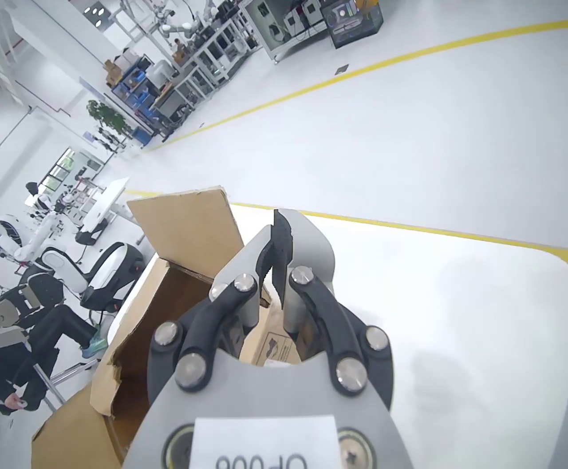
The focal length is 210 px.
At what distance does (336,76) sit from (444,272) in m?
2.228

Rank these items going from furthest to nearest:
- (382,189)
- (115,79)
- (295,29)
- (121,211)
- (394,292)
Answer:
(115,79) > (295,29) > (121,211) > (382,189) > (394,292)

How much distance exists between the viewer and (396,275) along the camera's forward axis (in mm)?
301

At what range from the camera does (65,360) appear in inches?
81.26

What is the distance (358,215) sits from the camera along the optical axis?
1.088 metres

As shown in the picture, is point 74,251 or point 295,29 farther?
point 74,251

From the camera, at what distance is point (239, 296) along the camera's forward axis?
0.262 ft

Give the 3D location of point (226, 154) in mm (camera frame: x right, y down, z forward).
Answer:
(-585, -814, 2401)

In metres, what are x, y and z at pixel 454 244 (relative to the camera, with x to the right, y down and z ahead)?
(0.237, 0.024, 0.275)

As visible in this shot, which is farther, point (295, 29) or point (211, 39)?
point (211, 39)

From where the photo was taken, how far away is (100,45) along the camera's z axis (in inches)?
167.91

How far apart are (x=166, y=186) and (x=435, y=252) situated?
3280mm

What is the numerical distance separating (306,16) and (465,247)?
3.390 m

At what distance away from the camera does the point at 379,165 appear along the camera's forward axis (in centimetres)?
116.9

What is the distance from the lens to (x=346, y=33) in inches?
81.79

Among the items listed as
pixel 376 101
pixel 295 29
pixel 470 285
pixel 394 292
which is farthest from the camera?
pixel 295 29

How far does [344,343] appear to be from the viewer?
0.064 meters

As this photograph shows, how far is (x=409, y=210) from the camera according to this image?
0.949 metres

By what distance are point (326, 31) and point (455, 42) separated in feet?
6.402

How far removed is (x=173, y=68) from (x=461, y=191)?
17.810ft

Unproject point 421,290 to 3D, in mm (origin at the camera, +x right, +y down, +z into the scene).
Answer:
(189, 84, 274)

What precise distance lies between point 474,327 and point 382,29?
2.776m

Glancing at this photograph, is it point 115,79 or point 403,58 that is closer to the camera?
point 403,58
